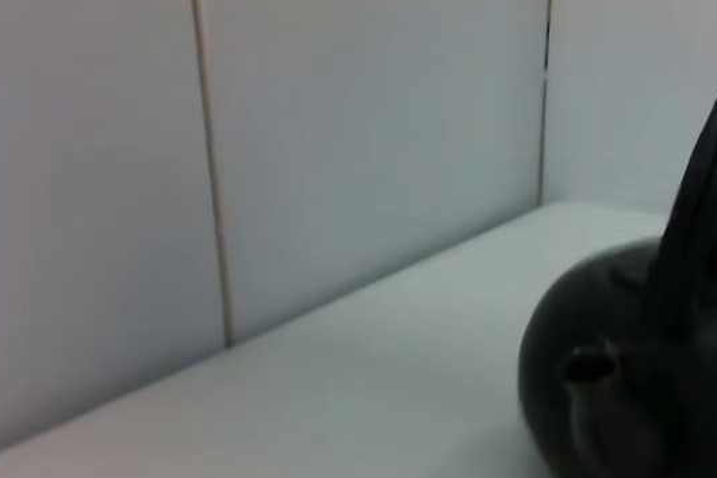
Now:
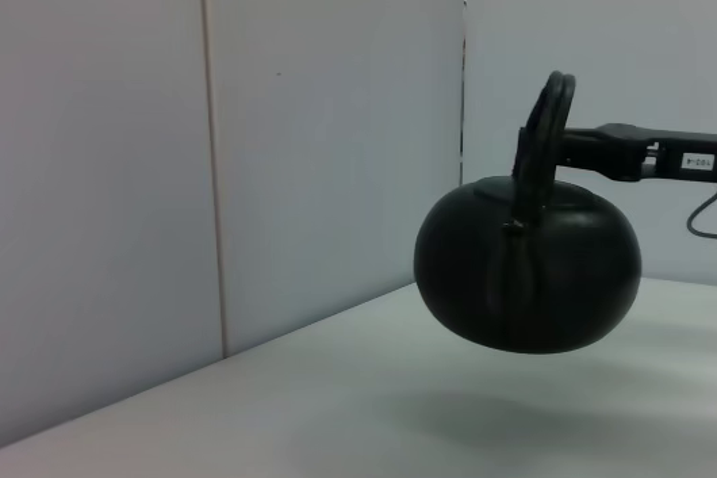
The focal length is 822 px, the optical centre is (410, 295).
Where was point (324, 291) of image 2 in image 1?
[365, 251]
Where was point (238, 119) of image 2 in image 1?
[238, 17]
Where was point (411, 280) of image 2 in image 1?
[480, 231]
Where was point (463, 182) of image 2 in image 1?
[547, 103]
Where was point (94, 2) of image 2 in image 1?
out of view
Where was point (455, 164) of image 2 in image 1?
[537, 81]
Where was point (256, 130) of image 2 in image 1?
[265, 33]
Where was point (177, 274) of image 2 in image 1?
[154, 238]
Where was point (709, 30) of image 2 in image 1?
out of view
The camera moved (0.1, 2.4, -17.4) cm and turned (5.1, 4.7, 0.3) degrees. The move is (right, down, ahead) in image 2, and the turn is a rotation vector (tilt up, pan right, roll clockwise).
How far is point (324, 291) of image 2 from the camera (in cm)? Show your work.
In image 1: (365, 251)
Lens distortion: small
Corrected for the turn = (365, 251) rotated by (-5.1, -4.7, -0.3) degrees = (297, 325)
Disparity in y = 325 - 291 = 34 px
Pixels from centre = 325 - 295 = 30 px
Depth = (focal length * move down - pixels from centre * move ahead) / disparity = (822 * 2.4 - 30 * (-17.4)) / 34 = (1972.8 - (-522)) / 34 = 2494.8 / 34 = 73.4 cm
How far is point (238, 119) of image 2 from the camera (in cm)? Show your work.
In image 1: (238, 17)
Lens distortion: small
Corrected for the turn = (238, 17) rotated by (-5.1, -4.7, -0.3) degrees = (170, 93)
Disparity in x = 170 - 238 = -68 px
Pixels from centre = 170 - 410 = -240 px
Depth = (focal length * move right - pixels from centre * move ahead) / disparity = (822 * 0.1 - (-240) * (-17.4)) / (-68) = (82.2 - 4176) / (-68) = -4093.8 / (-68) = 60.2 cm
